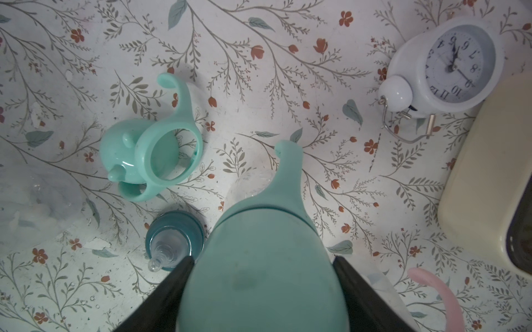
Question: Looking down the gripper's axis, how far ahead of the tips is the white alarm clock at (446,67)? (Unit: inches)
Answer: 5.7

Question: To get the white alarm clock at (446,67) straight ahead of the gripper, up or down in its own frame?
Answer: up

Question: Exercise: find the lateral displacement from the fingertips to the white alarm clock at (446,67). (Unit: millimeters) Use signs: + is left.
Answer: -181

